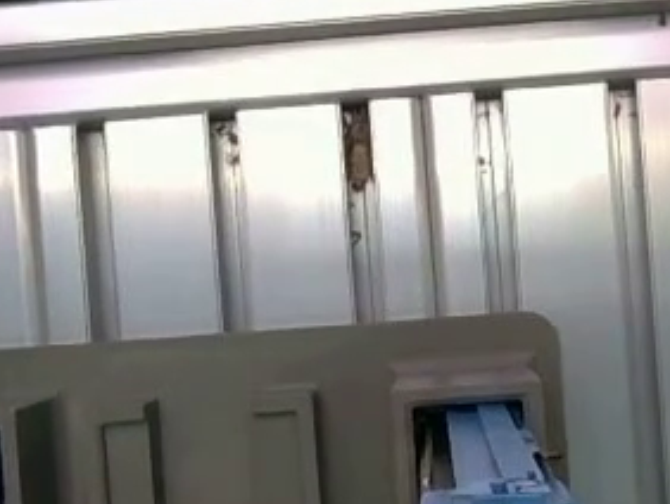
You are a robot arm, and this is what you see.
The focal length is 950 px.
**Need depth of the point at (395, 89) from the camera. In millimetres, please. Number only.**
283

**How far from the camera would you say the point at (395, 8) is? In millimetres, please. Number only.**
282

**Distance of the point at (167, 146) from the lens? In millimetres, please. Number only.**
292

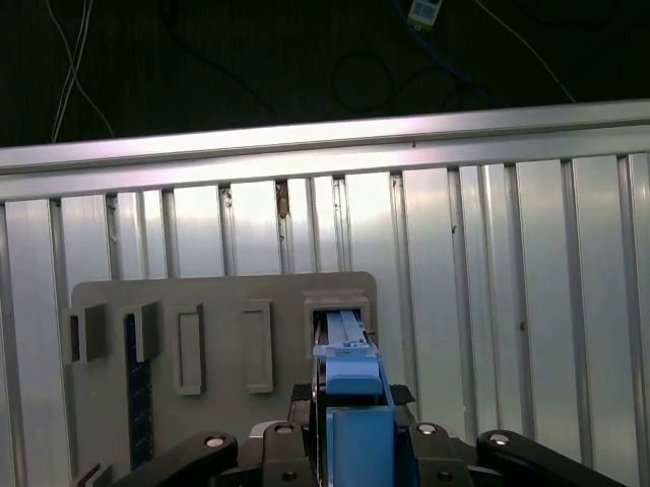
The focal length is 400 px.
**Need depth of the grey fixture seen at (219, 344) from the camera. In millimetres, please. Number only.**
271

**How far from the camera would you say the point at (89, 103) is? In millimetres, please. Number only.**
1120

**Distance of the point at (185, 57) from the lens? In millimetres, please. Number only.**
1116

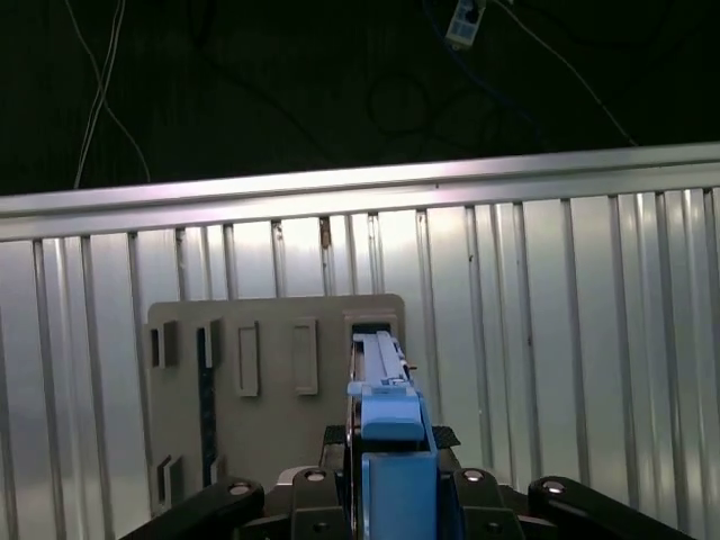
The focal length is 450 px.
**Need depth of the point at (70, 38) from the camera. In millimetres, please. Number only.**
1206

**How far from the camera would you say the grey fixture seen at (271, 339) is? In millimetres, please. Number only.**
359

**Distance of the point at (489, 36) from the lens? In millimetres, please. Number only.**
1198

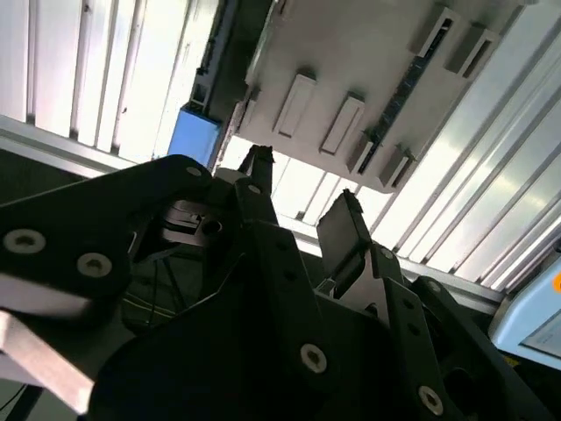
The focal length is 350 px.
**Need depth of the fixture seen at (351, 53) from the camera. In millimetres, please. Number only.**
285

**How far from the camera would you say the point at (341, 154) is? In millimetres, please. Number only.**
329

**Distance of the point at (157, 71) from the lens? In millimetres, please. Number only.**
304

